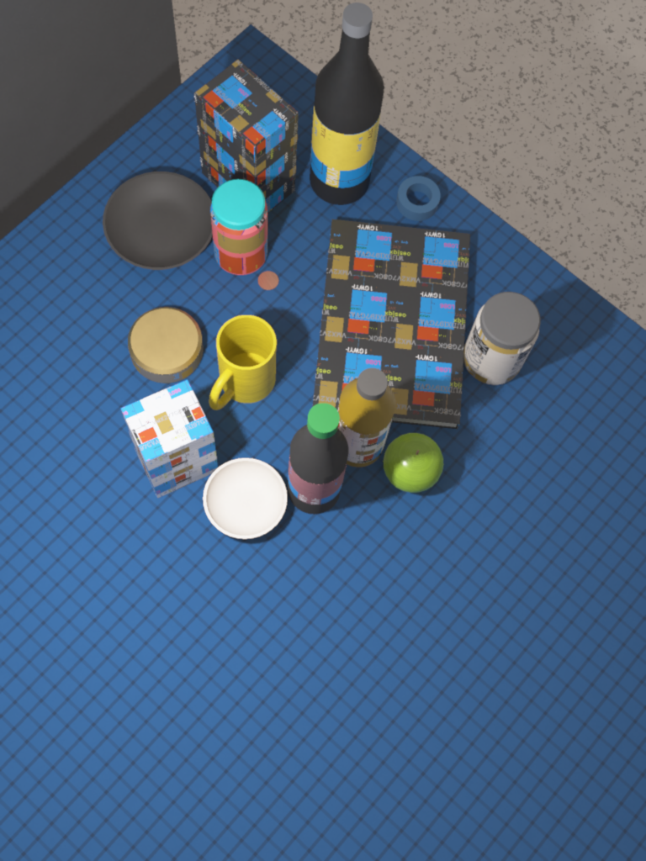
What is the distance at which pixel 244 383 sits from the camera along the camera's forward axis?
1.249 m

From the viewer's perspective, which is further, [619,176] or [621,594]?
[619,176]

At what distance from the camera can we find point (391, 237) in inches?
53.88

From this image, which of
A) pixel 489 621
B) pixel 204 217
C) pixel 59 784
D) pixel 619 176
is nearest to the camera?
pixel 59 784

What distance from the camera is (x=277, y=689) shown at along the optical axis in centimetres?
119.7

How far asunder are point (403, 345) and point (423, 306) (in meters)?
0.058

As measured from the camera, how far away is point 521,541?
1.265m

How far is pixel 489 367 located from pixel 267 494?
290 millimetres

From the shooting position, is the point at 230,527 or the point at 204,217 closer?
the point at 230,527

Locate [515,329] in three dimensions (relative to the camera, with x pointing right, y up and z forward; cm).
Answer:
(21.0, 11.1, 122.7)

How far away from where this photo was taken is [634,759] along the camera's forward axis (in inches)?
46.85

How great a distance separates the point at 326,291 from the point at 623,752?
614 millimetres

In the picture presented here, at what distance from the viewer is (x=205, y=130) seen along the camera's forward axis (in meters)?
1.303

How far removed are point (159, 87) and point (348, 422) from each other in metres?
0.833

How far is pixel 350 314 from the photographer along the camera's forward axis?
133.1 cm

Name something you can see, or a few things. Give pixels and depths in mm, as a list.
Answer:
- jar (501, 338): 1223 mm

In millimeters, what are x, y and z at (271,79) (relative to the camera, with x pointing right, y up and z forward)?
(-67, 456, 1459)

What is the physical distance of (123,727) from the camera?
1.177m
